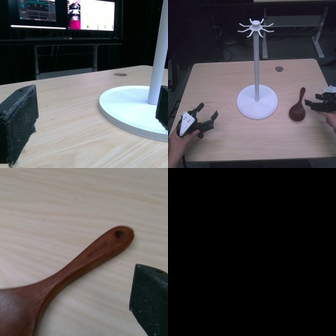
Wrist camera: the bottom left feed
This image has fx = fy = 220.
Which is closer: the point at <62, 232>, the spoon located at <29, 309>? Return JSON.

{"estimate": "spoon located at <29, 309>"}

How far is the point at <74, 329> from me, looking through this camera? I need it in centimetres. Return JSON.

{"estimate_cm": 16.7}

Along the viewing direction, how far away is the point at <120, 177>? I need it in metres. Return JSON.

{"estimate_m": 0.298}

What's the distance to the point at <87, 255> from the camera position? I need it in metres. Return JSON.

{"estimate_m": 0.199}

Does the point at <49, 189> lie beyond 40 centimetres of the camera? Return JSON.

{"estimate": false}

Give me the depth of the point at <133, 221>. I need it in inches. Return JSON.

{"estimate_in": 9.7}

